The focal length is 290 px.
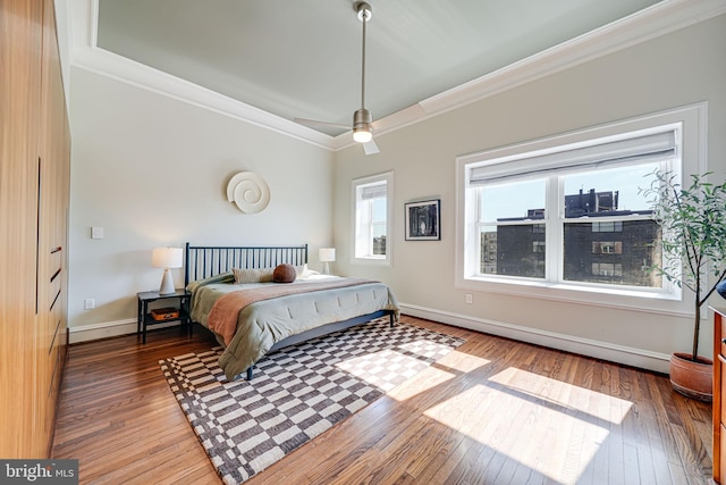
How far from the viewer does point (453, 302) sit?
12.5 feet

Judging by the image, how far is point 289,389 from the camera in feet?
7.17

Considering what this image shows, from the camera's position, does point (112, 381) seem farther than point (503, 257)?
No

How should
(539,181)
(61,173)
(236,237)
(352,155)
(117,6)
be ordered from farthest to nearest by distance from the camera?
(352,155)
(236,237)
(539,181)
(117,6)
(61,173)

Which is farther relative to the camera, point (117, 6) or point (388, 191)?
point (388, 191)

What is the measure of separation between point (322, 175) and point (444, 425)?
4468 mm

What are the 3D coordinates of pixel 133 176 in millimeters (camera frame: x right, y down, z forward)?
(-2668, -764, 3320)

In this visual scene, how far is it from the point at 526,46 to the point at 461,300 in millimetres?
2884

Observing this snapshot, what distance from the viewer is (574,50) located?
9.25 feet

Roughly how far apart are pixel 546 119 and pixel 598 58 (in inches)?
24.7

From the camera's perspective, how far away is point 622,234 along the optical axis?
2785 millimetres

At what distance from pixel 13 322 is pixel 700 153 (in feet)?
13.3

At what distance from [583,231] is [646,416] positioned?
1.75 meters

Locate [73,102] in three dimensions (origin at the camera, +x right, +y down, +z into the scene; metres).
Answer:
(-3.01, -1.45, 2.96)

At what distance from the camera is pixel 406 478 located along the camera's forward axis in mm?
1396

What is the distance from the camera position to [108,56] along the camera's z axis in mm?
3037

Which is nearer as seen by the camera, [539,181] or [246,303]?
[246,303]

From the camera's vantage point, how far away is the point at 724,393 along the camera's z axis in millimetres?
1286

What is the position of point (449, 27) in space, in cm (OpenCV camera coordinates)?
(79, -195, 261)

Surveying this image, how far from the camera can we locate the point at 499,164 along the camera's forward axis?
3.50 metres

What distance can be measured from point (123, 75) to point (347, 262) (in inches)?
152

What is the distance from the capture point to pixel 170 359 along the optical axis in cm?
269

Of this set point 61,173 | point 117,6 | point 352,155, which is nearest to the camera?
point 61,173
